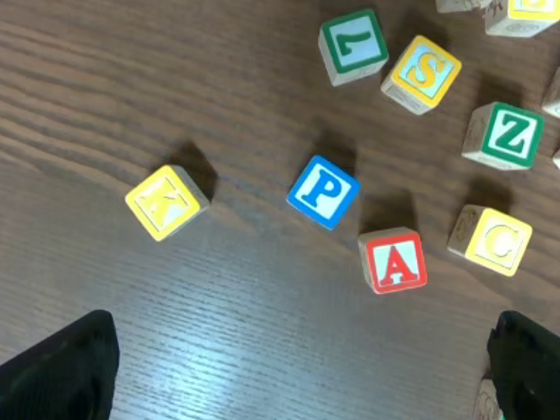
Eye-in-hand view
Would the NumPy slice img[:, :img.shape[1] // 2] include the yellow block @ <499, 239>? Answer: no
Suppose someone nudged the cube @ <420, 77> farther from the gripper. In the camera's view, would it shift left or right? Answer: right
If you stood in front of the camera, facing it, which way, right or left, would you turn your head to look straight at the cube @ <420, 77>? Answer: left
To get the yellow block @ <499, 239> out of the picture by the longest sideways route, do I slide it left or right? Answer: left
